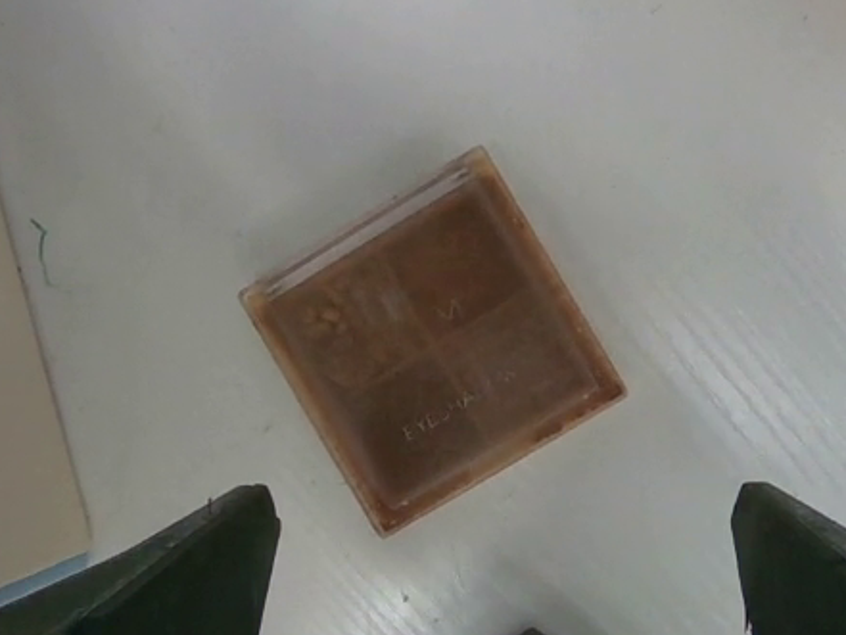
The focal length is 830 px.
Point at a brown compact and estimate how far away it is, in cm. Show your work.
Pixel: (424, 329)
Edges: (310, 414), (556, 268)
Span in the image = √((556 - 310)² + (414 - 268)²) = 286 px
Physical span ≈ 6.6 cm
Distance from the camera = focal length · physical span / span in the image = 830 · 6.6 / 286 = 19.2 cm
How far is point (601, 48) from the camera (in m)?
0.20
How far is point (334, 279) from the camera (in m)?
0.20
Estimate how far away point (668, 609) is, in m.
0.20
